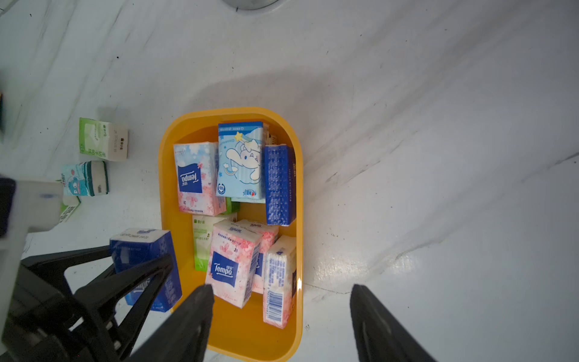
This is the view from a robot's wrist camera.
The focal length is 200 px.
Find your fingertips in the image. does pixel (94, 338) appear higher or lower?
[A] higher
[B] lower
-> [B]
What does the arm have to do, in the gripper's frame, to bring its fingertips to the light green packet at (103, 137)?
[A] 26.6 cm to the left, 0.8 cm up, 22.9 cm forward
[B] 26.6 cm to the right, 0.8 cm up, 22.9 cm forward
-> [A]
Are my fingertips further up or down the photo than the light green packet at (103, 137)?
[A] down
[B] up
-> [A]
